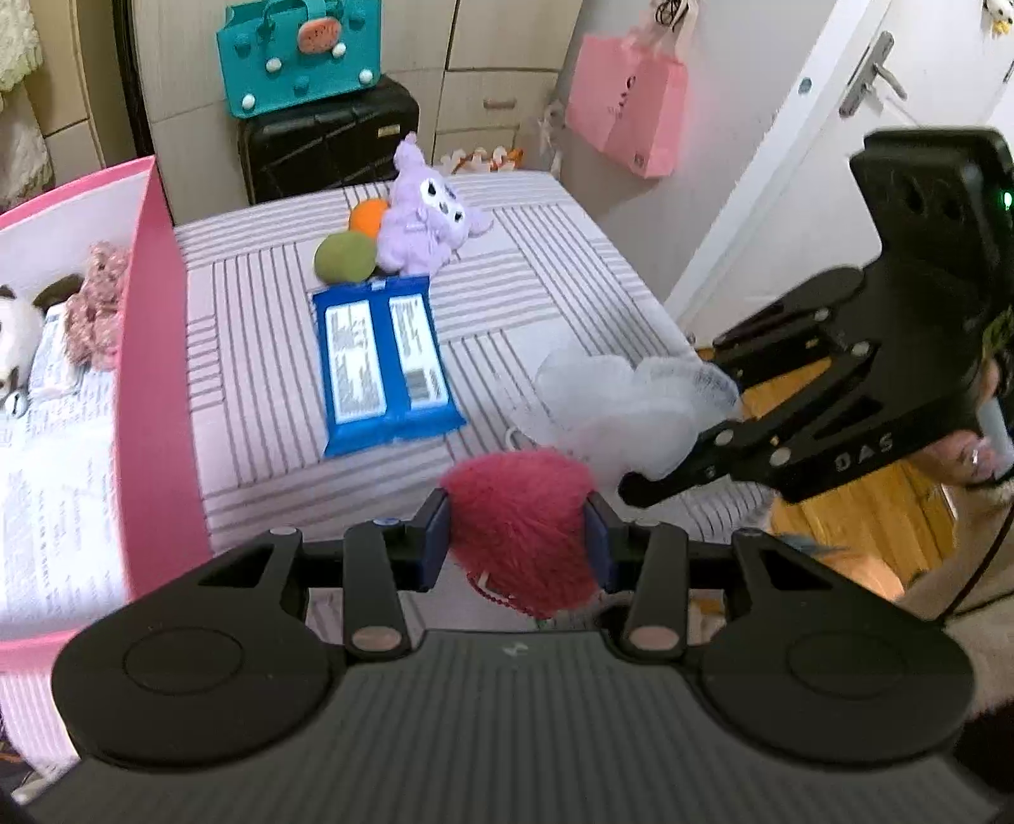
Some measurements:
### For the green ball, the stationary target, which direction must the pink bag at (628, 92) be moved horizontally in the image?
Left.

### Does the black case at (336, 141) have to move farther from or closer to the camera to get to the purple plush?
Closer.

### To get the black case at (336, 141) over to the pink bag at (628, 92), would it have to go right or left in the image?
Right.

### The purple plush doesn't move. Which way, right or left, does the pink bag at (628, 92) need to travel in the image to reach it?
Left.

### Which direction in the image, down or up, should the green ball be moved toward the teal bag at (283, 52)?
Up.

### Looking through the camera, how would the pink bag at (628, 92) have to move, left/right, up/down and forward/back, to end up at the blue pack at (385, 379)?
31.4 centimetres to the left, 60.9 centimetres down, 54.5 centimetres back.

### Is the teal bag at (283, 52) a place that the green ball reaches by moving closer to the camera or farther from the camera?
Farther.

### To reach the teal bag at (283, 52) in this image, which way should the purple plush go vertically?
Up.

